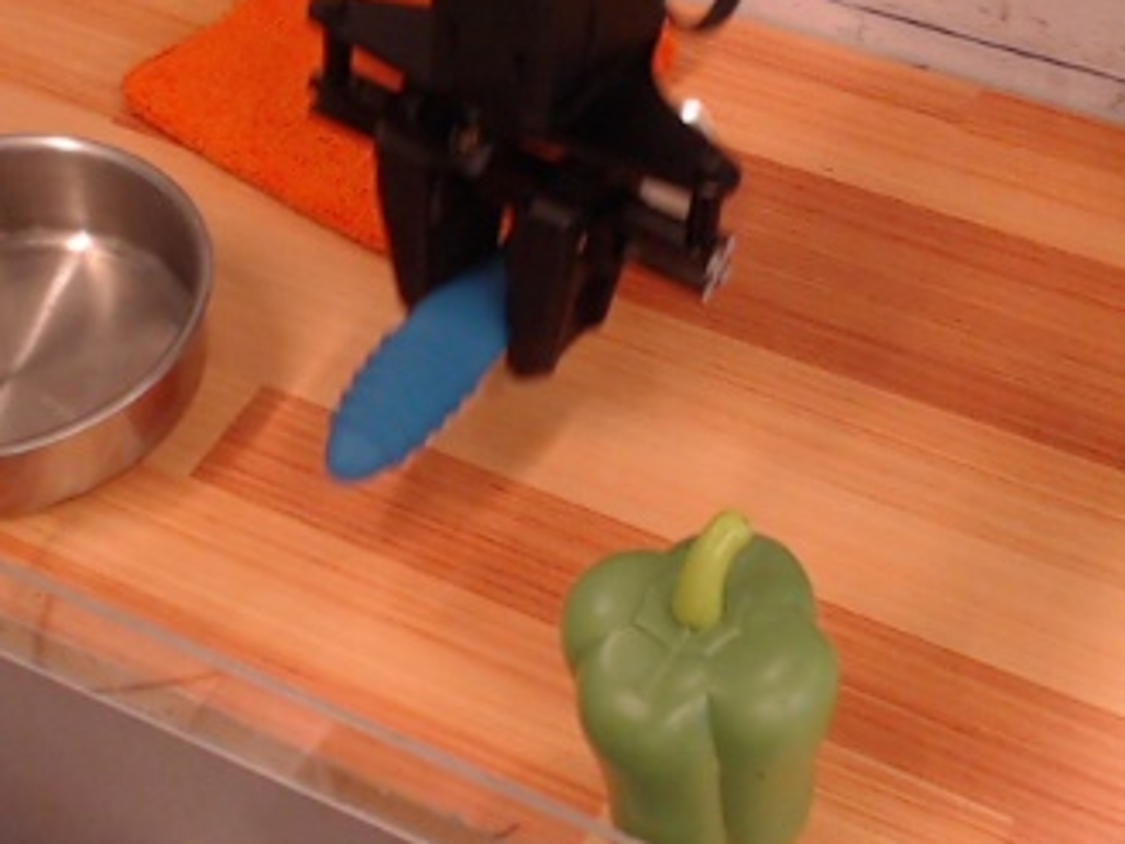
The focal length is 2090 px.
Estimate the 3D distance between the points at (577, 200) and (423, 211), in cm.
4.0
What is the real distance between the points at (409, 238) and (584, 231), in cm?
4.8
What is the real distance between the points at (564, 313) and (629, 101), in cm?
4.7
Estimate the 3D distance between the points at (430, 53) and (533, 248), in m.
0.045
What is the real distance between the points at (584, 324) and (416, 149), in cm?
5.7
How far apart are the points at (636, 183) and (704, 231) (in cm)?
2.3
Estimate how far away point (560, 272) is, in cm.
42.2
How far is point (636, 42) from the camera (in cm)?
42.7
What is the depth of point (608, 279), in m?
0.451
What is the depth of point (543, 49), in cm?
39.6
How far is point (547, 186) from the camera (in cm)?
42.3
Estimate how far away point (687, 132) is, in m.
0.409
